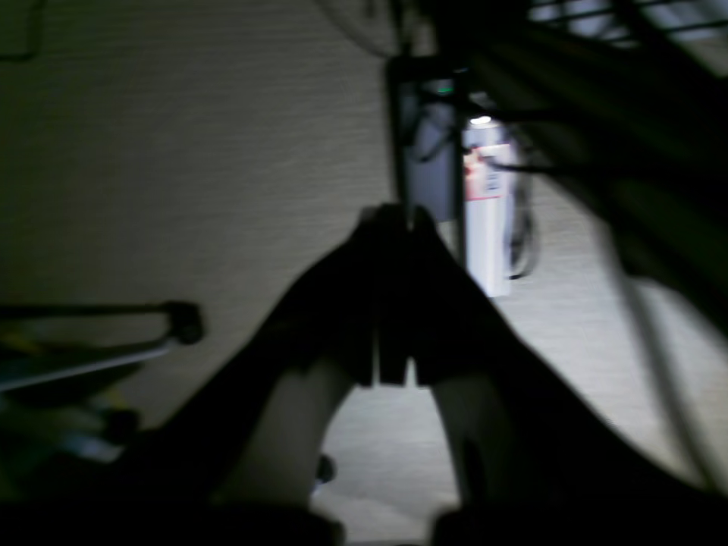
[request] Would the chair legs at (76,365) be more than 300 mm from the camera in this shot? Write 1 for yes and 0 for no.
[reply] 1
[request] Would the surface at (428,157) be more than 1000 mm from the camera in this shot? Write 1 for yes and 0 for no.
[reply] 0
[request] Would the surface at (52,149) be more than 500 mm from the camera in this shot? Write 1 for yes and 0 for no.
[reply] 1
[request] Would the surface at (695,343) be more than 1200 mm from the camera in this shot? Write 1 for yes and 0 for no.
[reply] 0
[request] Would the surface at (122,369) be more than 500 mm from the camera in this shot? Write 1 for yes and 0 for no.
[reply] 1
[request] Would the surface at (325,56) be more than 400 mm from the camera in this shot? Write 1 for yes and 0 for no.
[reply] 1
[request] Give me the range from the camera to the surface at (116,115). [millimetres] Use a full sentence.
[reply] Relative to the camera, the surface at (116,115) sits at a depth of 633 mm.
